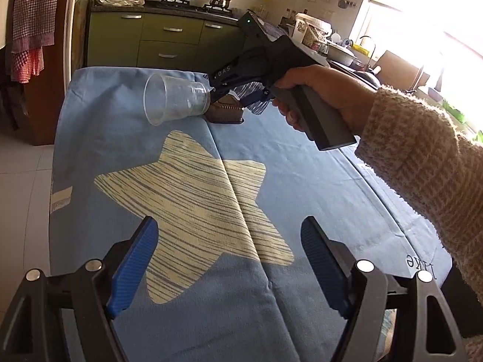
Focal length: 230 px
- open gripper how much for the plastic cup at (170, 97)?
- about 6.0 centimetres
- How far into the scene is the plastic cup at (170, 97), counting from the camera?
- about 28.6 centimetres
